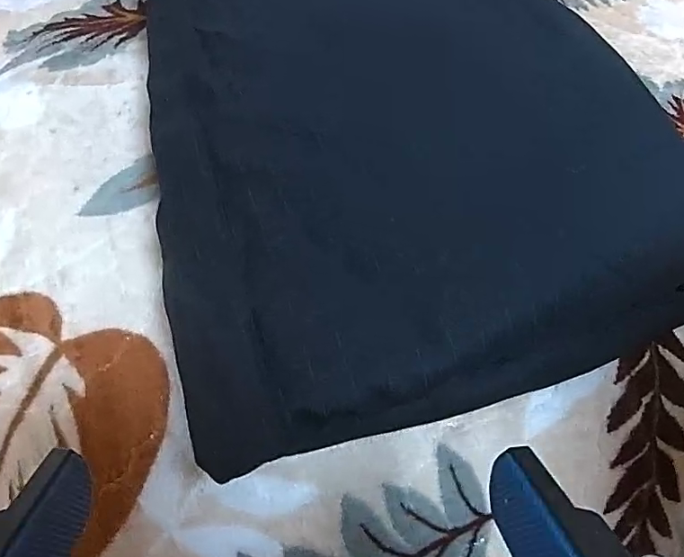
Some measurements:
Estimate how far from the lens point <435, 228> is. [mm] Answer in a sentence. The range from the camera to point <435, 228> is 169 mm.
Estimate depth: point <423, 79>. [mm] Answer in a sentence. Point <423, 79> appears at a camera distance of 204 mm.
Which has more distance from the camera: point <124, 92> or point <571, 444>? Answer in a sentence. Of point <571, 444> and point <124, 92>, the more remote from the camera is point <124, 92>.
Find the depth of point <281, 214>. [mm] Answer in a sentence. The distance between the camera and point <281, 214> comes out to 172 mm.
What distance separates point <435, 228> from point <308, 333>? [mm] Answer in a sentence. Measured in 3D, the distance from point <435, 228> to point <308, 333> is 52 mm.
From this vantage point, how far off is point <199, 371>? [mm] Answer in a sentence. The picture puts point <199, 371> at a depth of 155 mm.
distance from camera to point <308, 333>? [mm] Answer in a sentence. Point <308, 333> sits 152 mm from the camera.
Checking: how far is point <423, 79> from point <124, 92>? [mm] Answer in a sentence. The segment joining point <423, 79> and point <124, 92> has a length of 175 mm.
